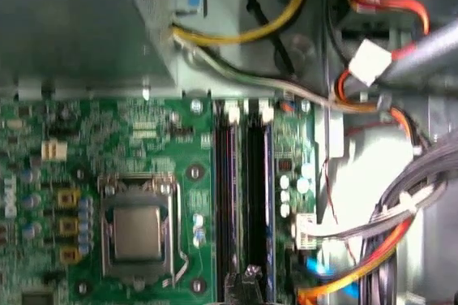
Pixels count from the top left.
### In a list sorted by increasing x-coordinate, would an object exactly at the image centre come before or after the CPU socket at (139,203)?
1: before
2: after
2

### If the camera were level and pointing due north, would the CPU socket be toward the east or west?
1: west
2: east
1

